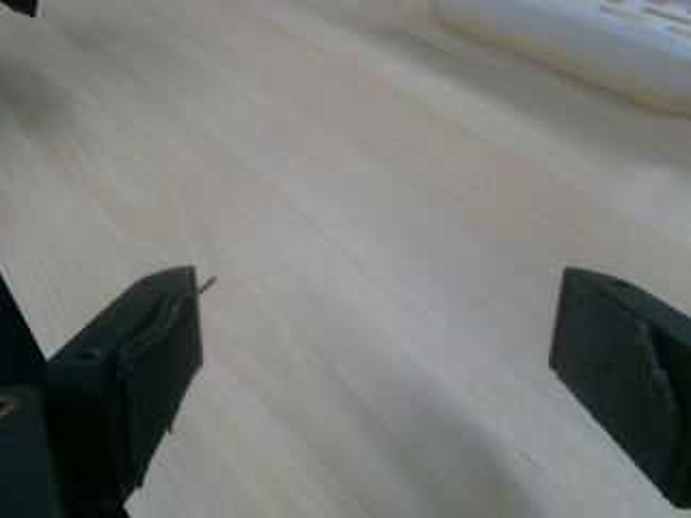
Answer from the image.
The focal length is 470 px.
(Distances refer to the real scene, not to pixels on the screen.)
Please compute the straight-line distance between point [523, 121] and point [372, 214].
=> 81 millimeters
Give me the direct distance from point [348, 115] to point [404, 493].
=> 161 millimeters
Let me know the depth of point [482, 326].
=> 157 millimeters
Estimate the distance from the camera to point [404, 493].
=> 132 millimeters
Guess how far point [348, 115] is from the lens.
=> 221 millimeters
